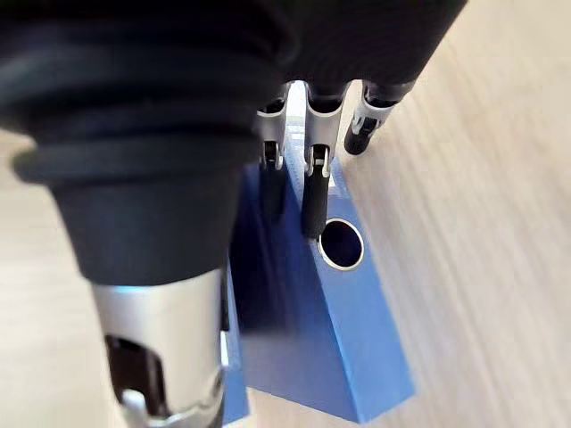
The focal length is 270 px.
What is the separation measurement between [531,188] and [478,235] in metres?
0.026

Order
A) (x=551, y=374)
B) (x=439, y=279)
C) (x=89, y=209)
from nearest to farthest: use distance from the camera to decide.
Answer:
(x=89, y=209), (x=551, y=374), (x=439, y=279)

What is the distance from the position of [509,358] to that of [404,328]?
0.048 meters

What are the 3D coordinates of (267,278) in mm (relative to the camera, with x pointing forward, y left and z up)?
(147, 6, -30)

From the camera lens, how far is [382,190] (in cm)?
14.9

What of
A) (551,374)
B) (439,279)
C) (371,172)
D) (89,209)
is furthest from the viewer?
(371,172)

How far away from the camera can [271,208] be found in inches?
5.14

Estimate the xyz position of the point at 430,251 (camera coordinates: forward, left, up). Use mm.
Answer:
(132, -75, -13)

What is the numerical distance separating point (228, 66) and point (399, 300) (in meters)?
0.146

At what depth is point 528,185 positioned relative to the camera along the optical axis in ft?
0.317

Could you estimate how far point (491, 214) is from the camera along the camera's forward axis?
0.108 metres

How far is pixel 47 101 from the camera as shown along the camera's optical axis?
42mm

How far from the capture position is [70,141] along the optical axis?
0.047m

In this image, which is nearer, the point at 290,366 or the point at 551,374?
the point at 551,374

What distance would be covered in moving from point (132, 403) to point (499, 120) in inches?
5.93

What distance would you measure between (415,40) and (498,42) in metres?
0.062

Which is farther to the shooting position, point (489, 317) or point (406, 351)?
point (406, 351)

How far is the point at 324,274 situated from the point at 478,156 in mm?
79

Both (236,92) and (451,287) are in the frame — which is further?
(451,287)

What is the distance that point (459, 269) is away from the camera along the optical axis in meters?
0.121

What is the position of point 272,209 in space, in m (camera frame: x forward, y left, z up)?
(0.131, 0.003, 0.008)

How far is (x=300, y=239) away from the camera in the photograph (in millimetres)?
121

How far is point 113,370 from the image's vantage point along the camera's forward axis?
66mm
